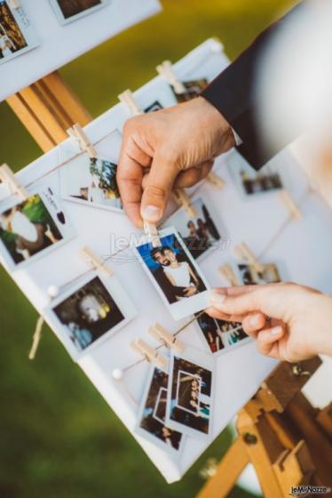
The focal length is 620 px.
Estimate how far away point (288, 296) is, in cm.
55.9
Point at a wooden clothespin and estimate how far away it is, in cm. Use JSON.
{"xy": [149, 353], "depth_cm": 55.8}
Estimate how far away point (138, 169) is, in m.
0.599
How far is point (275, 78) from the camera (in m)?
0.618
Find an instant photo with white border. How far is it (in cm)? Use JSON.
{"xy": [202, 398], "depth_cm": 57.0}
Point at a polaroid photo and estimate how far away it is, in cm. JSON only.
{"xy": [158, 414], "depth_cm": 55.2}
